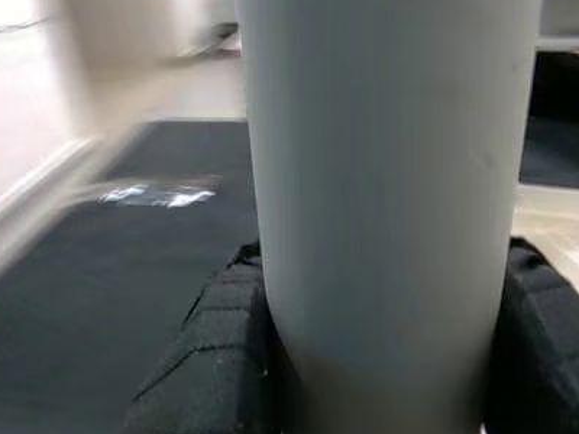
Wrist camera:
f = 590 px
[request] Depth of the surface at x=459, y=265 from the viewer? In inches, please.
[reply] About 2.6 inches
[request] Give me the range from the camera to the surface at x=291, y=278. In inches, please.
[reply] About 2.7 inches
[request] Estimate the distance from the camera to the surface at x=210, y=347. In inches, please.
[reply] About 2.8 inches
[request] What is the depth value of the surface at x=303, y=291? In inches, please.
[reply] About 2.7 inches
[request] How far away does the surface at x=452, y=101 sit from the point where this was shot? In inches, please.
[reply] About 2.3 inches
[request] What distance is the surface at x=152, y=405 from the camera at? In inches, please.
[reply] About 2.5 inches
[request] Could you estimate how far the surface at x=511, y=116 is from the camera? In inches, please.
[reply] About 2.5 inches
